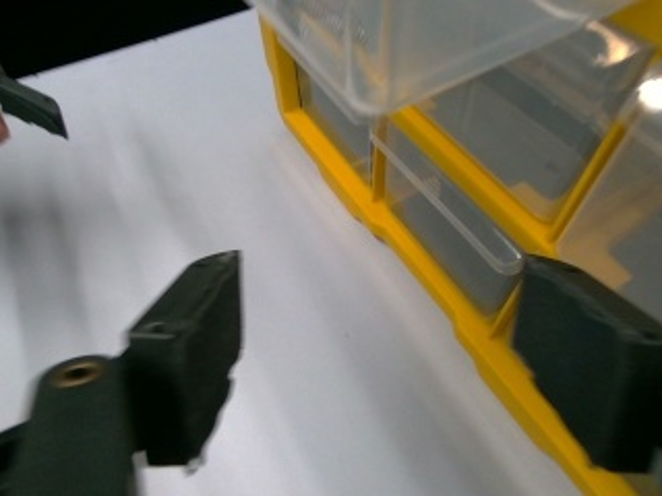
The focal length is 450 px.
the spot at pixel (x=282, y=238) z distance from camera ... 34 centimetres
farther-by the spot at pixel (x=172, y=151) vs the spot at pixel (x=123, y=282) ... 7 centimetres
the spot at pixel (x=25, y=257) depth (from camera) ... 34 centimetres
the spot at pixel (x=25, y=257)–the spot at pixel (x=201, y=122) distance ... 18 centimetres
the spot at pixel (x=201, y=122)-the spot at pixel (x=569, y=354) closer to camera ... the spot at pixel (x=569, y=354)
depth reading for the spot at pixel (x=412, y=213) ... 28 centimetres
